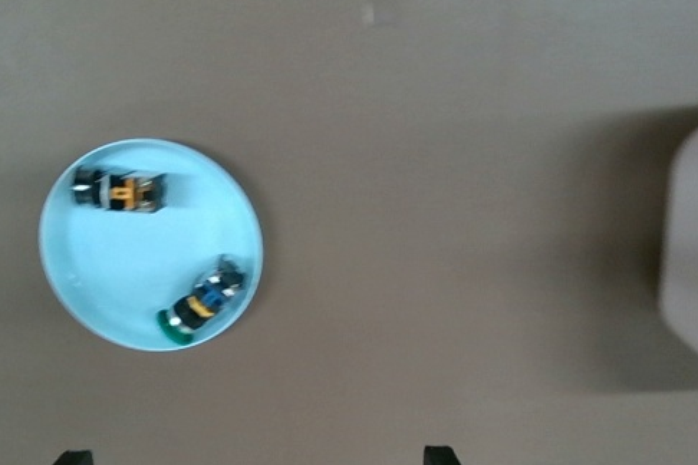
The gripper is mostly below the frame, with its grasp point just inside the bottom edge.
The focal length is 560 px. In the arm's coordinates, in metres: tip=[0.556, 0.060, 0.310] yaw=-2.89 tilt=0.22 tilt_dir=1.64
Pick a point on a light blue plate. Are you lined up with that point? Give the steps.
Light blue plate: pixel (118, 267)
Spot straight below the gripper: (299, 208)
Gap right in the image ≈ -0.159 m
Gap up in the image ≈ -0.049 m
Image right, in the arm's axes = (cos(yaw), sin(yaw)) = (cos(-2.89), sin(-2.89)) = (-0.969, -0.249)
Image up, in the arm's axes = (-sin(yaw), cos(yaw)) = (0.249, -0.969)
Move = gap right * image right + gap up * image up = -0.159 * (-0.969, -0.249) + (-0.049) * (0.249, -0.969) = (0.142, 0.087) m
Target = tip + move = (0.556, 0.060) + (0.142, 0.087) = (0.698, 0.147) m
Length of the move = sqrt(0.142^2 + 0.087^2) = 0.167 m
Lined up (within 0.02 m)? 0.167 >= 0.02, so no
